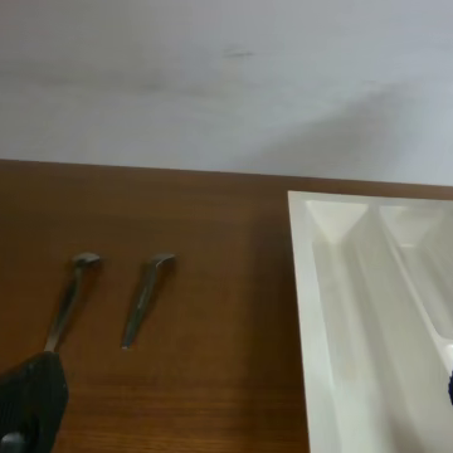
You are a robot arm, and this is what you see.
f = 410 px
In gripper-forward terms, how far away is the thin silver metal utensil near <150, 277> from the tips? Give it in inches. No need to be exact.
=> Moving straight along its axis, the tool tip reaches the level of the thin silver metal utensil near <150, 277> after 10 in.
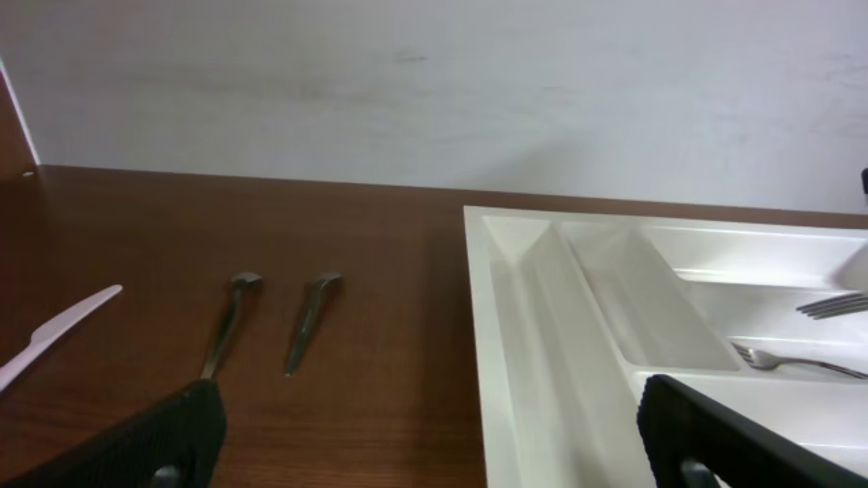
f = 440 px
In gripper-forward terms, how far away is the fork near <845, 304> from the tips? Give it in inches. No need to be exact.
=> Moving straight along its axis, the tool tip reaches the level of the fork near <845, 304> after 9 in.
